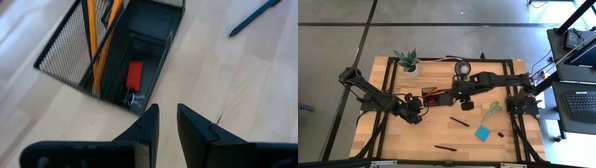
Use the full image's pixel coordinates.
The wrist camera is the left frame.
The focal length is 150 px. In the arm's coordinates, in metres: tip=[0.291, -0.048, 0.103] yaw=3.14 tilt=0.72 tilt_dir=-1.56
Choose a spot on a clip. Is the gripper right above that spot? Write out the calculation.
Clip: at (132, 99)
Where the gripper would land: (158, 127)
Offset right in the image ≈ -0.039 m
Offset up in the image ≈ 0.040 m
Image right, in the arm's axes = (cos(yaw), sin(yaw)) = (cos(3.14), sin(3.14)) = (-1.000, 0.002)
Image up, in the arm's axes = (-sin(yaw), cos(yaw)) = (-0.002, -1.000)
Move = offset right × image right + offset up × image up = -0.039 × (-1.000, 0.002) + 0.040 × (-0.002, -1.000) = (0.039, -0.040) m
Goal = tip + move = (0.291, -0.048) + (0.039, -0.040) = (0.330, -0.088) m
Length of the move = √(0.039² + (-0.040)²) = 0.056 m
Lined up (within 0.02 m)? 0.056 ≥ 0.02, so no
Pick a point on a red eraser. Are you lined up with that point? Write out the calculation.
Red eraser: at (135, 74)
Where the gripper would land: (158, 127)
Offset right in the image ≈ -0.035 m
Offset up in the image ≈ 0.078 m
Image right, in the arm's axes = (cos(yaw), sin(yaw)) = (cos(3.14), sin(3.14)) = (-1.000, 0.002)
Image up, in the arm's axes = (-sin(yaw), cos(yaw)) = (-0.002, -1.000)
Move = offset right × image right + offset up × image up = -0.035 × (-1.000, 0.002) + 0.078 × (-0.002, -1.000) = (0.035, -0.078) m
Goal = tip + move = (0.291, -0.048) + (0.035, -0.078) = (0.326, -0.126) m
Length of the move = √(0.035² + (-0.078)²) = 0.085 m
Lined up (within 0.02 m)? 0.085 ≥ 0.02, so no
